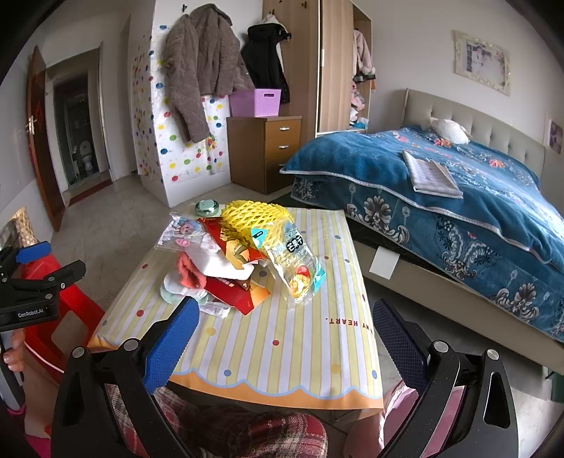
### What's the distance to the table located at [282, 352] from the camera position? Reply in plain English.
In this image, the depth of the table located at [282, 352] is roughly 26.7 centimeters.

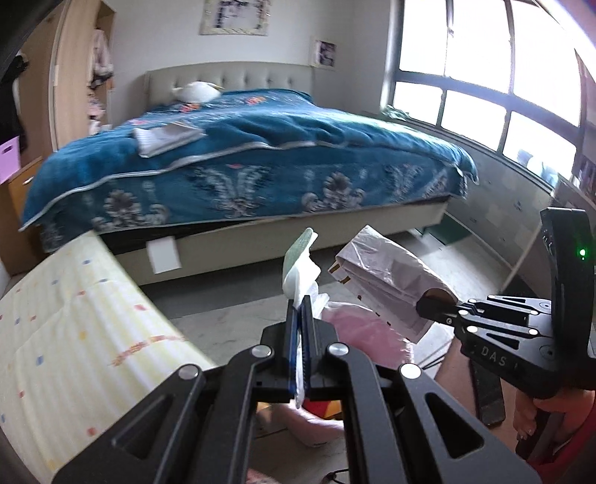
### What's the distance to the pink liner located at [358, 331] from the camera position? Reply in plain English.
In this image, the depth of the pink liner located at [358, 331] is roughly 46.9 centimeters.

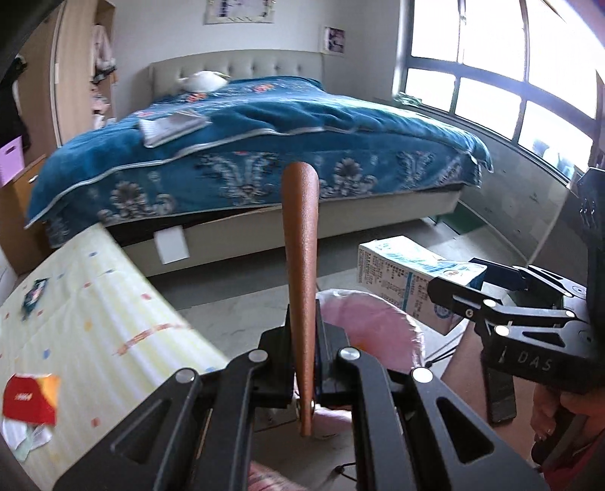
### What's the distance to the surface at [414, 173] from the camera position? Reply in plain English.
In this image, the depth of the surface at [414, 173] is roughly 72.6 centimeters.

